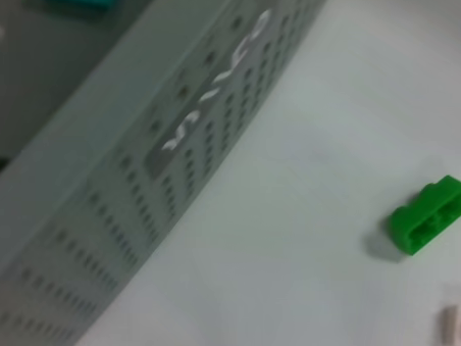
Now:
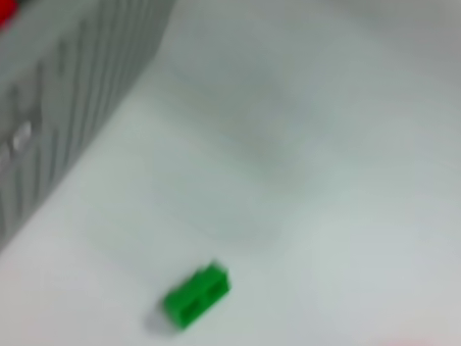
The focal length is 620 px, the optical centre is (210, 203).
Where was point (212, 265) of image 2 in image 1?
[446, 182]
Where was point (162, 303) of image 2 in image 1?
[385, 225]
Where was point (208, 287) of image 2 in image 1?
[441, 206]
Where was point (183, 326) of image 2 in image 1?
[410, 250]
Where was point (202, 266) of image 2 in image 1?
[432, 183]
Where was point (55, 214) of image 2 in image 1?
[263, 125]
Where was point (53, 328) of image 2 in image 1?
[267, 247]
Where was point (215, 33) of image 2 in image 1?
out of view
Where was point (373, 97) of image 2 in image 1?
out of view
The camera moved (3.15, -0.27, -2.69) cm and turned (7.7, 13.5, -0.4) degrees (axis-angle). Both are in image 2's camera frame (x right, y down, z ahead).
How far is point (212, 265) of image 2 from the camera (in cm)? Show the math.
In image 1: (446, 182)
Lens distortion: small
Without the rotation = (446, 182) rotated by (-7.7, -13.5, 0.4) degrees = (290, 266)
Disparity in x = 290 - 212 = 78 px
Pixels from centre = 290 - 210 = 80 px
Depth = (focal length * move right - pixels from centre * move ahead) / disparity = (620 * 3.15 - 80 * (-2.69)) / 78 = (1953 - (-215.2)) / 78 = 2168.2 / 78 = 27.8 cm
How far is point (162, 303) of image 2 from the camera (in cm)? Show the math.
In image 1: (385, 225)
Lens distortion: small
Without the rotation = (385, 225) rotated by (-7.7, -13.5, 0.4) degrees = (235, 308)
Disparity in x = 235 - 162 = 73 px
Pixels from centre = 235 - 210 = 25 px
Depth = (focal length * move right - pixels from centre * move ahead) / disparity = (620 * 3.15 - 25 * (-2.69)) / 73 = (1953 - (-67.25)) / 73 = 2020.25 / 73 = 27.7 cm
